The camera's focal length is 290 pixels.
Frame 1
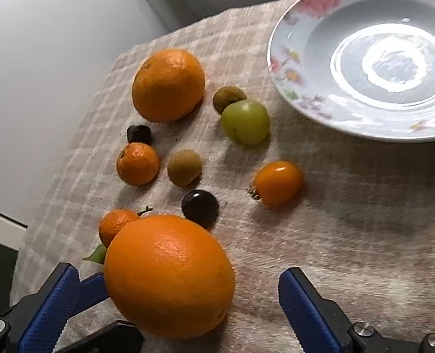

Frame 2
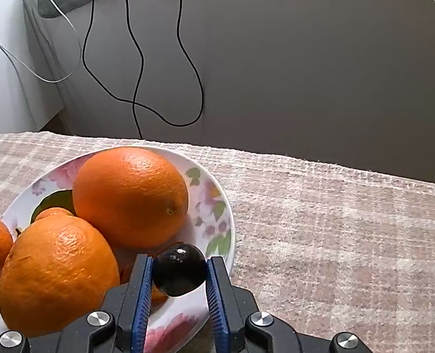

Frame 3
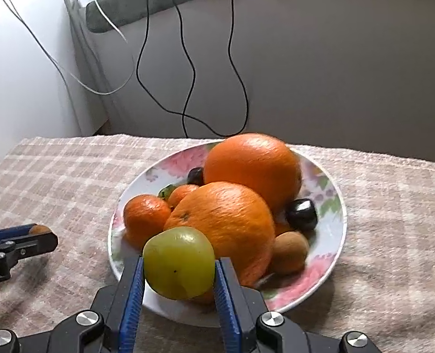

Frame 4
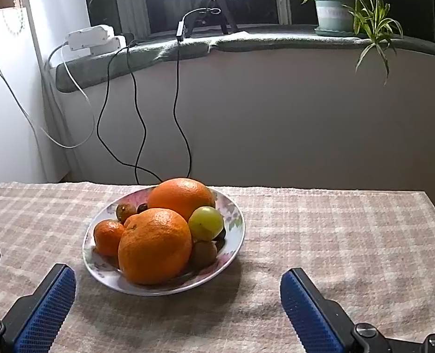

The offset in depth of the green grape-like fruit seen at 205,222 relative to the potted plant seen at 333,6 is -11.0 inches.
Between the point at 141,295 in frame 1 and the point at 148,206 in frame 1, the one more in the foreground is the point at 141,295 in frame 1.
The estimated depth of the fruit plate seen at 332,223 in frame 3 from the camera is 7.4 inches.
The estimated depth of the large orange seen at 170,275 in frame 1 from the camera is 4.7 inches.
